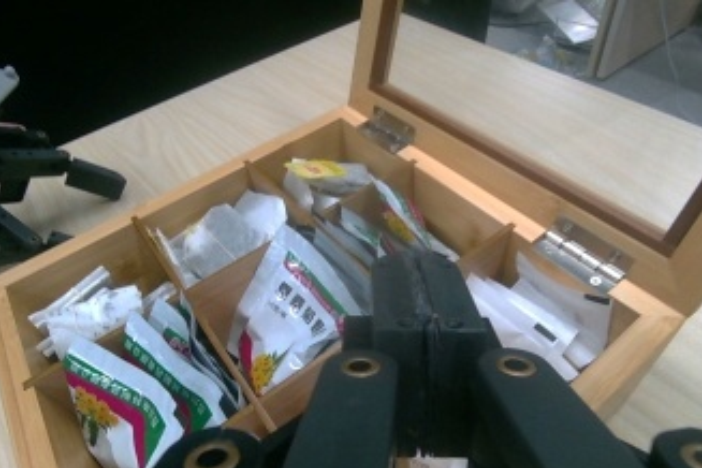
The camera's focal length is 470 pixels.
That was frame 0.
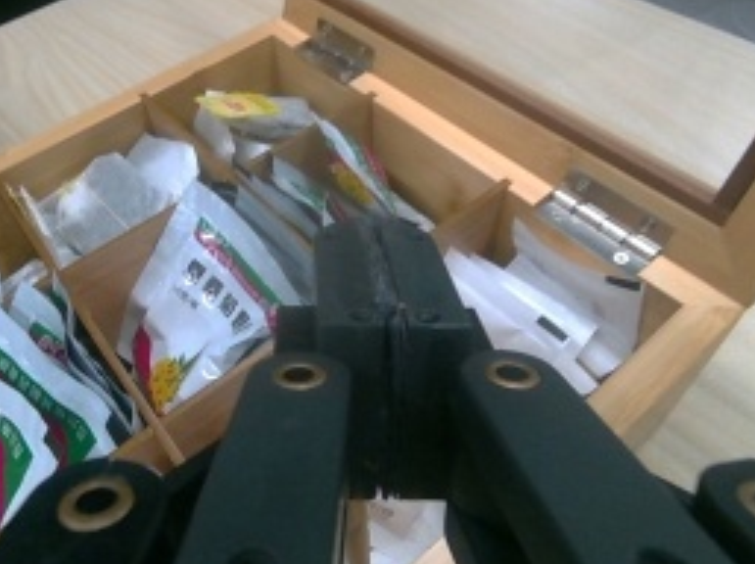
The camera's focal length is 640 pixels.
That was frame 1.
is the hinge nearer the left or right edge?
Right
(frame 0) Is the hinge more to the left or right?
Right
